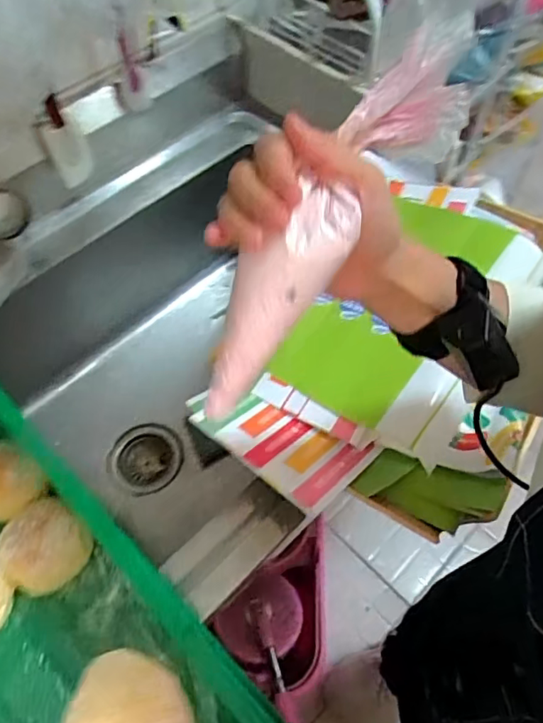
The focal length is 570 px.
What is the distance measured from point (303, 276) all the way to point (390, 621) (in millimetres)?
1130

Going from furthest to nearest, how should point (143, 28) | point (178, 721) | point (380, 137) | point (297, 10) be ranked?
point (297, 10), point (143, 28), point (380, 137), point (178, 721)

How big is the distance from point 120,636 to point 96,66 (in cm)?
66.4

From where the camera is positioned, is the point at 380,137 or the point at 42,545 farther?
the point at 42,545

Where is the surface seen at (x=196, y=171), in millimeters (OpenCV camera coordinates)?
(-114, -289, 855)

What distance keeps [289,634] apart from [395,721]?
1.016 feet

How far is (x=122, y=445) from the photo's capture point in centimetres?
85.9

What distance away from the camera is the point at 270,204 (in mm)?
291

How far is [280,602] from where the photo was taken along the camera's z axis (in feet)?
3.43

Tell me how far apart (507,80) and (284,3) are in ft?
1.73

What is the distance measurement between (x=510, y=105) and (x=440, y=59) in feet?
3.14

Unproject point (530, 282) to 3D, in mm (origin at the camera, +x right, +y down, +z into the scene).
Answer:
(301, -92, 655)

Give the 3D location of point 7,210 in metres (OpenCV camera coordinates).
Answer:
(-0.339, -0.194, 0.727)

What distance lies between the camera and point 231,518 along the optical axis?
1.891 ft

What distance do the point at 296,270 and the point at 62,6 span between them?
0.35 m

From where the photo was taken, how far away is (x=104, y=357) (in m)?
0.94

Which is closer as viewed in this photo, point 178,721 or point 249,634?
point 178,721

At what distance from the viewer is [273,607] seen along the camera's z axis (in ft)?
3.43

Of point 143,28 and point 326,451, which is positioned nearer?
point 326,451

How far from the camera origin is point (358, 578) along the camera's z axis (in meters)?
1.29

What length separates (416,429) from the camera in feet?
1.89

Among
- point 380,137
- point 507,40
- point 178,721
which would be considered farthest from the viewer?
point 507,40

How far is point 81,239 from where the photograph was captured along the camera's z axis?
80.1 cm
